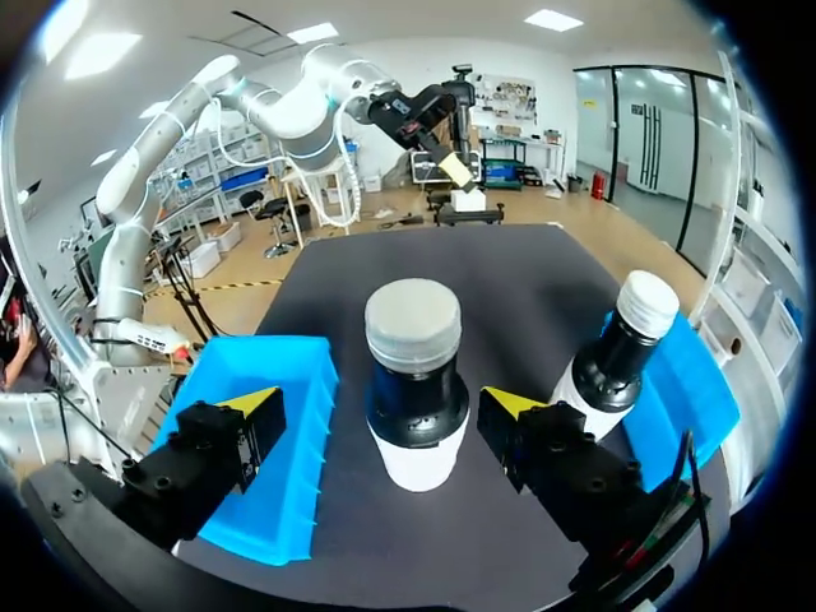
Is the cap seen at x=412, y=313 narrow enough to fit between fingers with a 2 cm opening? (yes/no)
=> No.
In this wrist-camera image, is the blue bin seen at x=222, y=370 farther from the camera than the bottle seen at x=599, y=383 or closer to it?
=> Farther.
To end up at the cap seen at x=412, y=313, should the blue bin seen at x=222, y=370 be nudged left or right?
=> Right.
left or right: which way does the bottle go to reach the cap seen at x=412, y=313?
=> Left.
